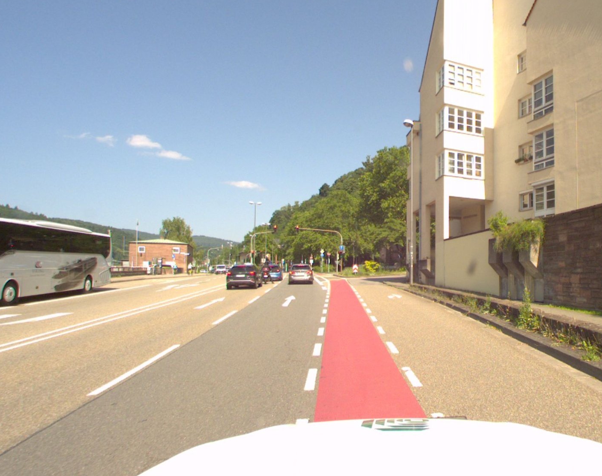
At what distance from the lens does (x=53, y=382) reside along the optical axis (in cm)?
643

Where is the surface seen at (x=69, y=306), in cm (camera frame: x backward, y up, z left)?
(-1917, -281, 899)

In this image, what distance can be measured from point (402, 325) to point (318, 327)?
2.09m

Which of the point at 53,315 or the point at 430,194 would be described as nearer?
the point at 53,315

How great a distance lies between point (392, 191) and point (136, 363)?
186 feet

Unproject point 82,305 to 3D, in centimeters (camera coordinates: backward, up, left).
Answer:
(-1920, -281, 856)

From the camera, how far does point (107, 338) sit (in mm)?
10208

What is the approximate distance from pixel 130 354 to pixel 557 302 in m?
11.8

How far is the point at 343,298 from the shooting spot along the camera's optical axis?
18.7 metres

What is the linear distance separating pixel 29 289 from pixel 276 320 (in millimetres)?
13976

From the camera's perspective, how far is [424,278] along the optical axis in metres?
26.9

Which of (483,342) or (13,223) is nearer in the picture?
(483,342)

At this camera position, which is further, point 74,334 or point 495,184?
point 495,184

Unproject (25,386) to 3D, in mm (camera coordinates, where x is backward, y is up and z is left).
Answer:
(-6407, -1981, 3553)

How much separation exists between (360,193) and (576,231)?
54680mm

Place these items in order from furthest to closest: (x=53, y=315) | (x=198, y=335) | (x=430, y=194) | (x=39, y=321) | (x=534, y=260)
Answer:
1. (x=430, y=194)
2. (x=53, y=315)
3. (x=39, y=321)
4. (x=534, y=260)
5. (x=198, y=335)

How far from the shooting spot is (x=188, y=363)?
23.3 ft

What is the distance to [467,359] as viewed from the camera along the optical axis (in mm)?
6135

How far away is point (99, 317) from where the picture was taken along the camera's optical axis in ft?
47.3

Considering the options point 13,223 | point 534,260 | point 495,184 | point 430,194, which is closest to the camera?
point 534,260

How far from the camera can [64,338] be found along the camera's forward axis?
10521 mm

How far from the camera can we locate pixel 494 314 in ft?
33.3

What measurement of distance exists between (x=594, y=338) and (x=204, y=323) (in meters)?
9.46
